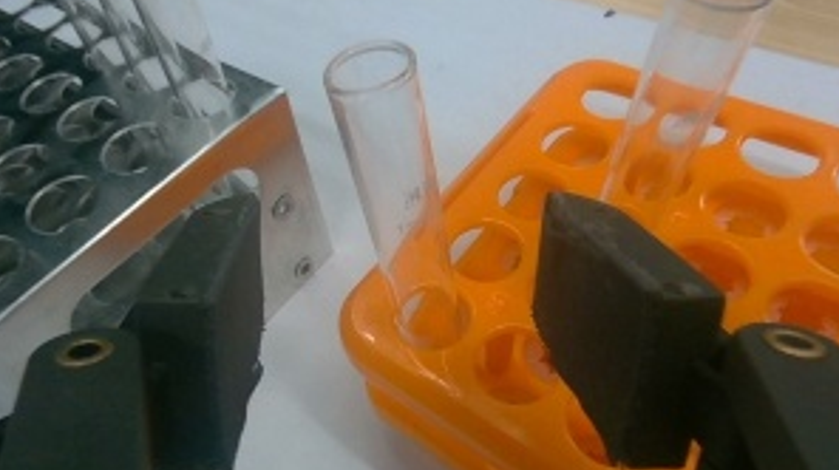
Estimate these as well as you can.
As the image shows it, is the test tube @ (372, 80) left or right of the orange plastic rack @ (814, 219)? left
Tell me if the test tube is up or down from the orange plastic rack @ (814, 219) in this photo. up
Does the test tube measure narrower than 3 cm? yes
